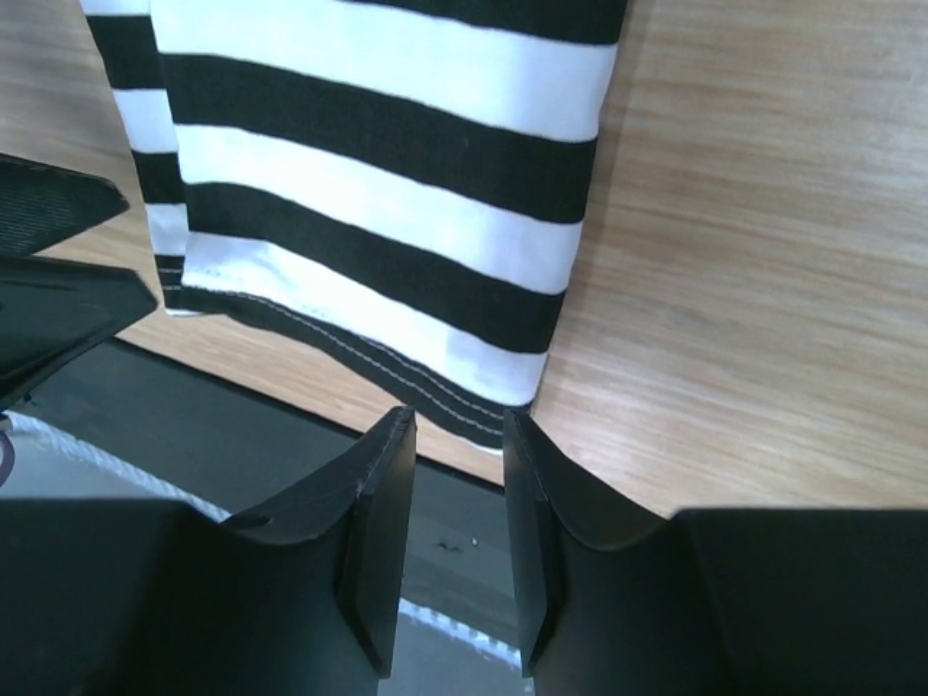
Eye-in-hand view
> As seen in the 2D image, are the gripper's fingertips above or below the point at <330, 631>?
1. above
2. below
1
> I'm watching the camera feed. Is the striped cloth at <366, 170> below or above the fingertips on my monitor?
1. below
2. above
2
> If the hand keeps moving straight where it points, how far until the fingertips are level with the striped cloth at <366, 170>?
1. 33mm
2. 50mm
2
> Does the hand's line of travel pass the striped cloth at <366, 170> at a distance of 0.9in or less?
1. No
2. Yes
1
